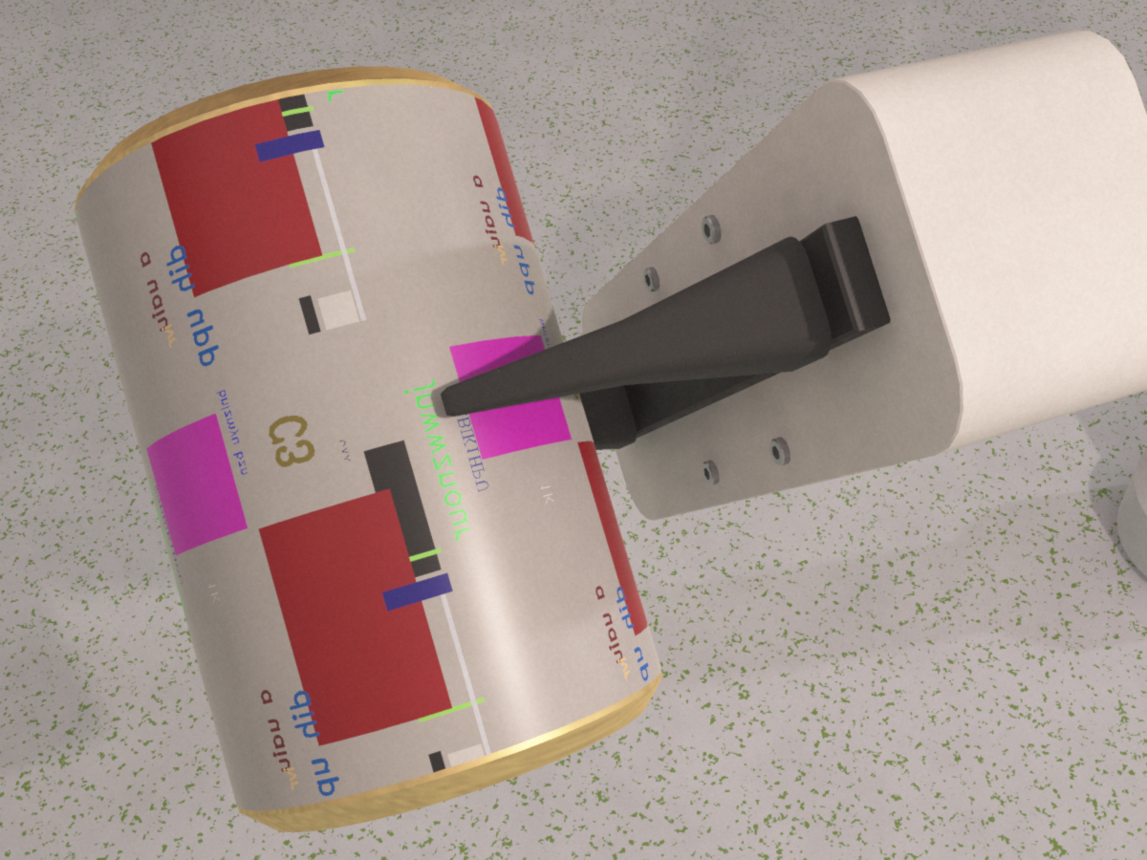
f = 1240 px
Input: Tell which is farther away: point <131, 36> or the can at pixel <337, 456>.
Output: point <131, 36>
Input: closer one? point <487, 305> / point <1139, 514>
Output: point <487, 305>
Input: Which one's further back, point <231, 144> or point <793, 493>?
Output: point <793, 493>
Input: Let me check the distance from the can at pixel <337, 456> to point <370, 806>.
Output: around 5.0 cm
